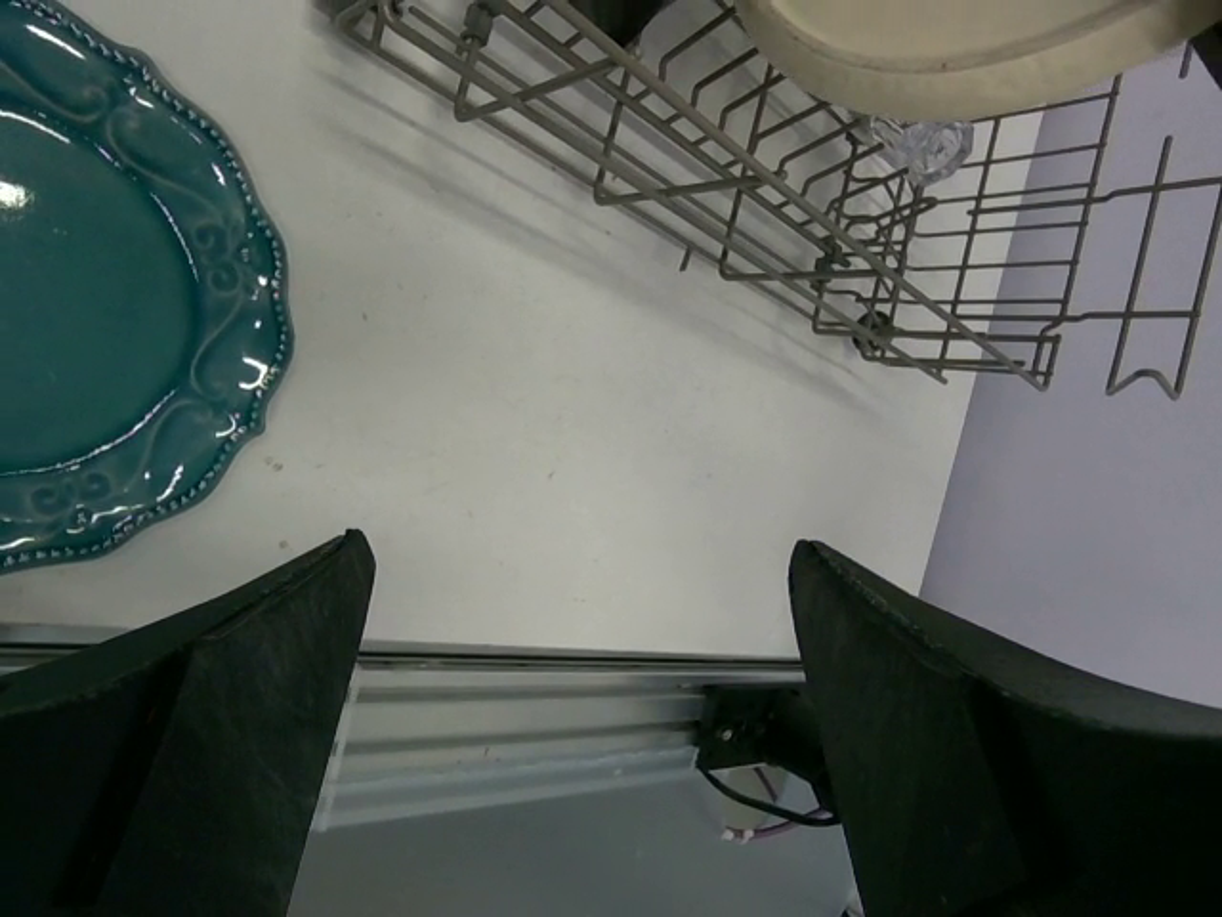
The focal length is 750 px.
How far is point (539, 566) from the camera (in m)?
0.47
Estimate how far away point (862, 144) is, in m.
0.58
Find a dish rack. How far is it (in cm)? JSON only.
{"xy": [766, 180], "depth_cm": 30.8}
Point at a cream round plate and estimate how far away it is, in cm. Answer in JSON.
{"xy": [902, 58], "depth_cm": 24.8}
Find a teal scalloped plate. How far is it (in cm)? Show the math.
Pixel: (146, 335)
Edge pixels: (146, 60), (146, 524)
Apparent size = 524 - 60 = 464 px
True size: about 17.8 cm
Depth = focal length * true size / apparent size = 750 * 17.8 / 464 = 28.8 cm
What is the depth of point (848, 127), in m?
0.55
